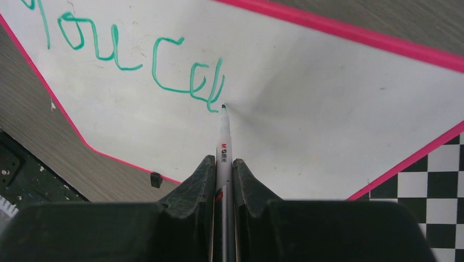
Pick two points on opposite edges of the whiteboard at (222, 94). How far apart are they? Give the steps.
Actual span: about 35.7 cm
Opposite edges: (31, 64), (457, 133)
Span in pixels = sqrt((457 - 31)^2 + (133 - 64)^2) = 432 px
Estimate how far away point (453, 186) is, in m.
0.309
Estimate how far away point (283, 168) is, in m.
0.228
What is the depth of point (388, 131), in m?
0.154
